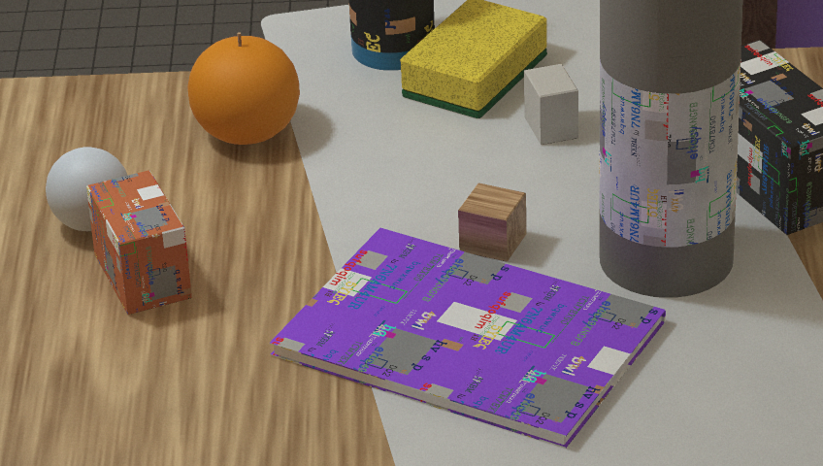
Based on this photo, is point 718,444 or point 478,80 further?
point 478,80

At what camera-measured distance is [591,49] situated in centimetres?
206.7

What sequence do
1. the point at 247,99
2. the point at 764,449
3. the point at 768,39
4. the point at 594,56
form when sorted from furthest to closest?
the point at 768,39 → the point at 594,56 → the point at 247,99 → the point at 764,449

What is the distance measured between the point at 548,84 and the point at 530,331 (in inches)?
9.72

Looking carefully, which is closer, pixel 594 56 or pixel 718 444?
pixel 718 444

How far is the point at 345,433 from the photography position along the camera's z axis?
170.9 cm

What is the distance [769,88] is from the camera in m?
1.881

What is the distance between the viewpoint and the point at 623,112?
5.721 feet

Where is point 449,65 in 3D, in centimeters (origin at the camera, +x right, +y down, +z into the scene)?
(2.7, -11.9, 199.2)

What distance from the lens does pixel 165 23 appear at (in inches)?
152.11

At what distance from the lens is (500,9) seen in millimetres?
2055

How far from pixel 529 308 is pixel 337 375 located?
0.133m

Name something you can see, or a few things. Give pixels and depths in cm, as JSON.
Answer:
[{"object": "ball", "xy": [75, 183], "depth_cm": 186.1}, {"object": "cube", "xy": [492, 221], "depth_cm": 183.5}]

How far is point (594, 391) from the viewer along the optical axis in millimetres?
1716

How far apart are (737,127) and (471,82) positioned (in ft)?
0.873

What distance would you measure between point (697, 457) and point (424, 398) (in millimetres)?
174

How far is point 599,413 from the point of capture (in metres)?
1.715

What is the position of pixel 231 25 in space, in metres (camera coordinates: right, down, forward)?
(-0.247, -0.285, 3.853)
